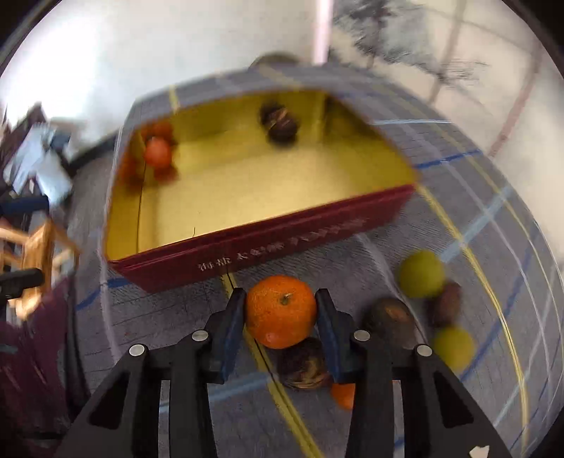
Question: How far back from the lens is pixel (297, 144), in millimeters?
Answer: approx. 223 millimetres

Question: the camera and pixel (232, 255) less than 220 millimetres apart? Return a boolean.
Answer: true

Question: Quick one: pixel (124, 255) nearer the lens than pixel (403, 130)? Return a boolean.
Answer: true

